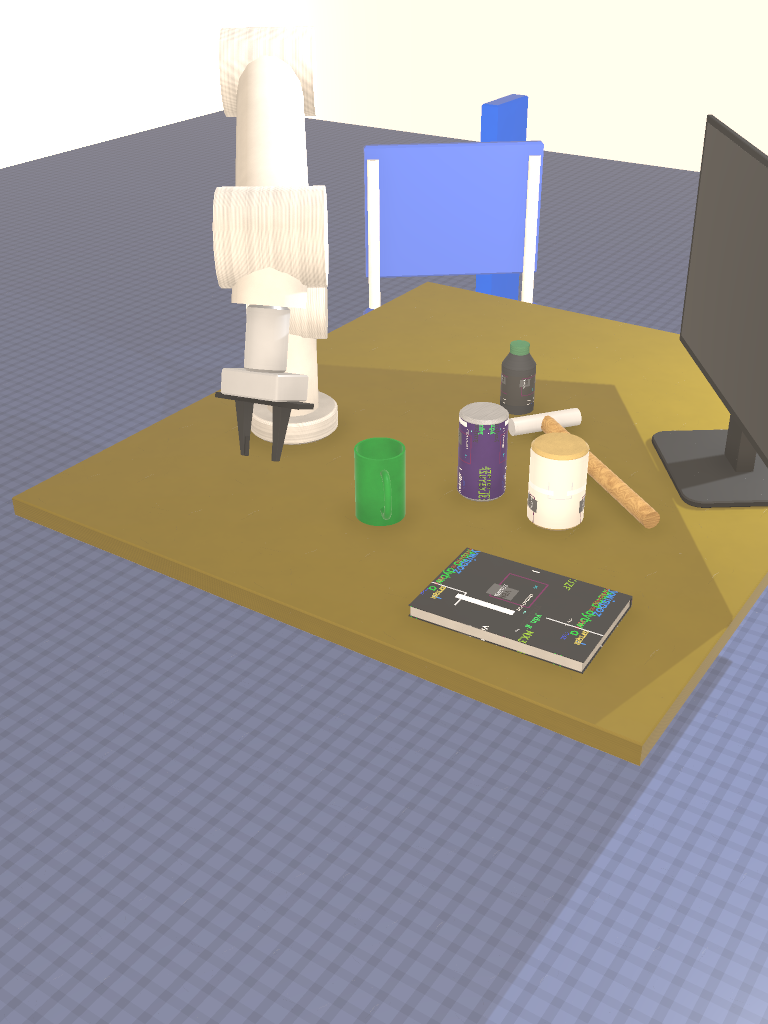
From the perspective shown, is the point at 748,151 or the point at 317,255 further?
the point at 748,151

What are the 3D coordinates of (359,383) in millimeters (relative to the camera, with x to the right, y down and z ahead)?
(-41, -212, 1958)

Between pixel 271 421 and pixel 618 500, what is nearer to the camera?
pixel 618 500

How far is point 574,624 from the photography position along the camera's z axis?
4.368ft

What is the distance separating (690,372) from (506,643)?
858 mm

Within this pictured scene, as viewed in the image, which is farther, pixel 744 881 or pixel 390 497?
pixel 744 881

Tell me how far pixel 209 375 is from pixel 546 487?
2.38 metres

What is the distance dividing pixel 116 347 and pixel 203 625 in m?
1.68

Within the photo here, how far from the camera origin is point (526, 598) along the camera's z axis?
137.7 centimetres

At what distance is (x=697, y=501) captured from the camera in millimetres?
1586

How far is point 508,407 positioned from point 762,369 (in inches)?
17.46

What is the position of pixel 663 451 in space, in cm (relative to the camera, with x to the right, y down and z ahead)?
(40.4, -8.7, 171.3)

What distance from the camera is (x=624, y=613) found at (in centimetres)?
137.4

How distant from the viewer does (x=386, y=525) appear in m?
1.55

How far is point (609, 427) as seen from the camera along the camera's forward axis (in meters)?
1.81

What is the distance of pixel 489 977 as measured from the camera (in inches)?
69.30

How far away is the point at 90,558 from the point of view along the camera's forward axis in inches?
109.85
